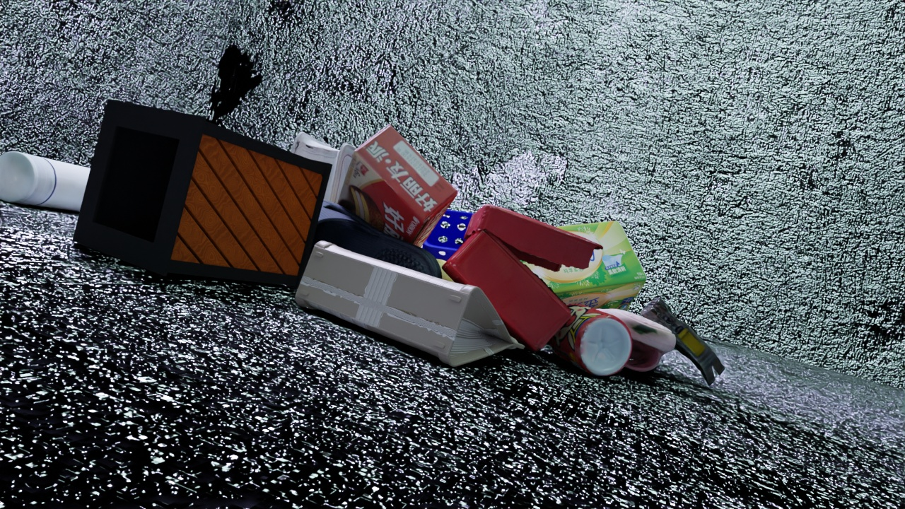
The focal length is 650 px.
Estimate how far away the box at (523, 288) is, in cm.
67.1
